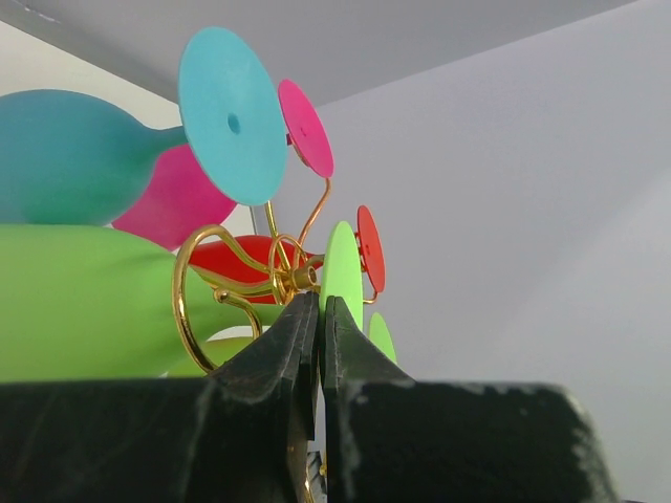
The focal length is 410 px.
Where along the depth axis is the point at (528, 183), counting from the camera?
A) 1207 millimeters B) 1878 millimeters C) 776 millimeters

C

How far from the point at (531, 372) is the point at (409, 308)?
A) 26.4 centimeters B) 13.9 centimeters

A

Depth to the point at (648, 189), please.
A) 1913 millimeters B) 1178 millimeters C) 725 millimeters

C

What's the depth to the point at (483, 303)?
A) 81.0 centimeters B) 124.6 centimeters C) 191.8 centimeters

A

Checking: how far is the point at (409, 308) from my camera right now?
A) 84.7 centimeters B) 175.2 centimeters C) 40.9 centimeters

A

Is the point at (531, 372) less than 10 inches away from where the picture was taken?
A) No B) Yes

A

